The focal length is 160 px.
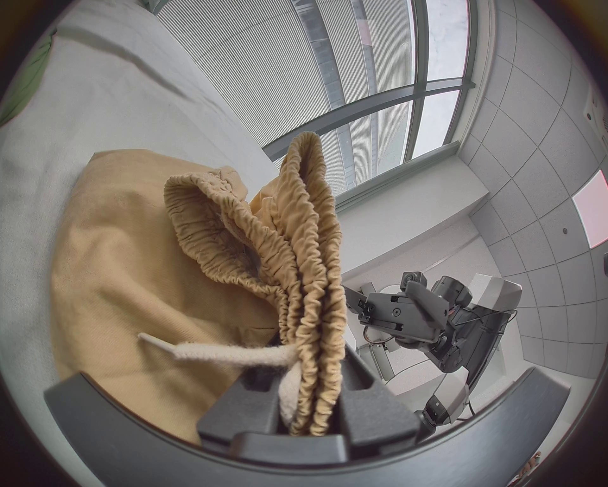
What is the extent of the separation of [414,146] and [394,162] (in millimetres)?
361

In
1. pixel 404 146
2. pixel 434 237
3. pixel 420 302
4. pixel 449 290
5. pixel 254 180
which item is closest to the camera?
pixel 420 302

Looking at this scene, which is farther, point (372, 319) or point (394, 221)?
point (394, 221)

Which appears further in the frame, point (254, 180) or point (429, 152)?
point (429, 152)

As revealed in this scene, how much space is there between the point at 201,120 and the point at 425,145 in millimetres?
2576

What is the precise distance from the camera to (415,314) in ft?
0.521

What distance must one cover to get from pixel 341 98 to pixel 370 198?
124.0 cm

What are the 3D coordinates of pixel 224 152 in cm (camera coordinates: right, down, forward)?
(-22.6, -25.8, 39.9)

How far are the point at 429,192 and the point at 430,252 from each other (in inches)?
38.37

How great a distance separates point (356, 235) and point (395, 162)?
1114 mm

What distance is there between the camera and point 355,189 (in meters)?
1.883

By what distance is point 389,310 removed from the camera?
0.187m

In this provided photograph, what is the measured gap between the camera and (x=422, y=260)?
86.59 inches

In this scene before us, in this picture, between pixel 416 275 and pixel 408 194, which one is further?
pixel 408 194

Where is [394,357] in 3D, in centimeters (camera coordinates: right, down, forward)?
(124.4, 156.7, 180.2)

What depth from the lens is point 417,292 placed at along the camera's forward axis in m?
0.111

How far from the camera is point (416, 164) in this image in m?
1.754

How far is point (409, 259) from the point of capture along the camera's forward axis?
2269 millimetres

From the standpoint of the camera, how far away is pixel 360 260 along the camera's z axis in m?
1.895

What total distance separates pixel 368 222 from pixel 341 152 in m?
0.905

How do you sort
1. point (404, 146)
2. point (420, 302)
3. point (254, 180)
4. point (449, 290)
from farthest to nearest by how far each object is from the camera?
point (404, 146) → point (254, 180) → point (449, 290) → point (420, 302)

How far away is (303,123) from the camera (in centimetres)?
114.4

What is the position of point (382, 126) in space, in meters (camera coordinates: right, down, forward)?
(0.768, -1.158, 1.303)
